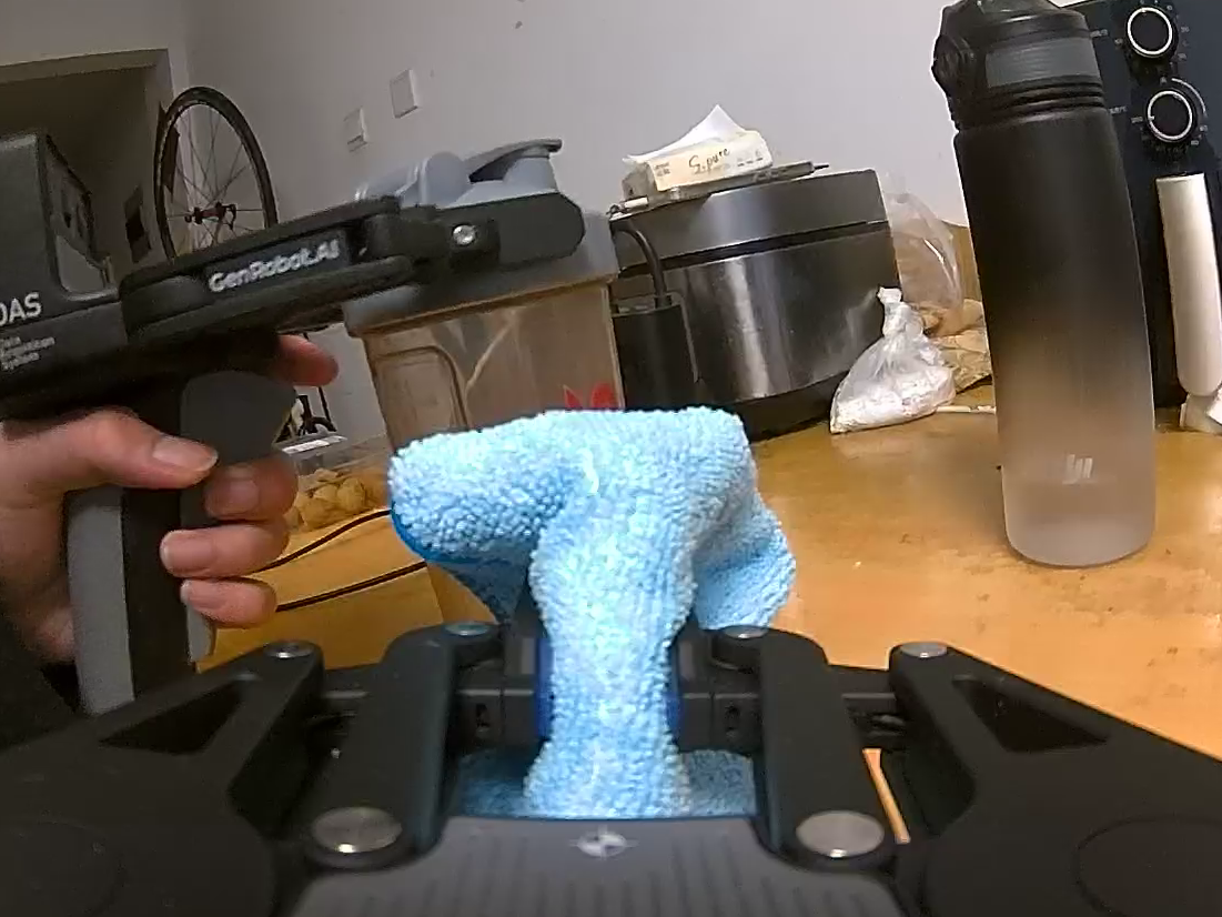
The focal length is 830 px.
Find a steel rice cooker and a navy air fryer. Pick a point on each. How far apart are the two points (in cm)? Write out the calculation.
Steel rice cooker: at (776, 262), depth ≈ 64.4 cm
Navy air fryer: at (1208, 67), depth ≈ 39.8 cm
Difference across the image ≈ 28.0 cm
Depth difference = 64.4 - 39.8 = 24.6 cm
Straight-line distance = √(difference across the image² + depth difference²) = √(28.0² + 24.6²) = 37.3 cm
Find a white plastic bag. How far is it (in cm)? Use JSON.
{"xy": [899, 378], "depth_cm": 64.9}
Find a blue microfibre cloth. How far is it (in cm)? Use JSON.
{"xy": [634, 523], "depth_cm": 11.0}
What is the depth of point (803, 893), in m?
0.049
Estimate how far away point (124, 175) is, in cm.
295.5
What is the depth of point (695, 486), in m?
0.117
